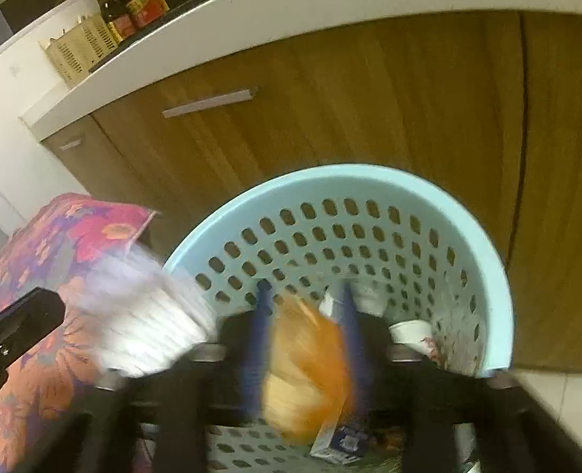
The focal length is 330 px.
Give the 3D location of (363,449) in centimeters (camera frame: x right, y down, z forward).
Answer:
(6.7, 21.0, 26.9)

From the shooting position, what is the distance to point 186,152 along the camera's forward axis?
0.433 m

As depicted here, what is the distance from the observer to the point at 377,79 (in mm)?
225

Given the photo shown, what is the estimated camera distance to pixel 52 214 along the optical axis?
0.366 m

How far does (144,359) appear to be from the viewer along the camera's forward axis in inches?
8.03

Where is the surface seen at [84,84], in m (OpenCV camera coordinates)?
(-0.306, -0.213, 0.374)

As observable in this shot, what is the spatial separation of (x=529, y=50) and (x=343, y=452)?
1.186ft

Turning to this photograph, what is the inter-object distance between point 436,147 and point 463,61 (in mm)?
86

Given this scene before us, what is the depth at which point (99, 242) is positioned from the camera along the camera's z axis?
0.263 metres

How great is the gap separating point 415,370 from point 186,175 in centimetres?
46.8

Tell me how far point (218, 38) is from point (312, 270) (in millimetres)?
250

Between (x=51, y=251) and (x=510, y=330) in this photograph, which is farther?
(x=51, y=251)

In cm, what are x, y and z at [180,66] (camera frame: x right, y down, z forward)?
(-11.1, -16.5, 28.1)

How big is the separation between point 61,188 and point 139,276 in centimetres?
74.8

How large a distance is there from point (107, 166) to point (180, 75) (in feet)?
1.321

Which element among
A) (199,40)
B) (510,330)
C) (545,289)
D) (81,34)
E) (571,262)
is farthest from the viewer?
(81,34)

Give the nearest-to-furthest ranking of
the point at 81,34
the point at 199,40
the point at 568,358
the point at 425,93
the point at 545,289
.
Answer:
1. the point at 425,93
2. the point at 199,40
3. the point at 545,289
4. the point at 568,358
5. the point at 81,34

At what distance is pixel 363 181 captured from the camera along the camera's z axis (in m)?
0.254

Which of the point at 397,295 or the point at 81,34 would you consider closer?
the point at 397,295

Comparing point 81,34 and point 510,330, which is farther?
point 81,34

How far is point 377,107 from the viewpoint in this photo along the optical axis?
248mm

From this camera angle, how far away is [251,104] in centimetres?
30.5

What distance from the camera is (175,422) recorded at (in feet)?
0.200
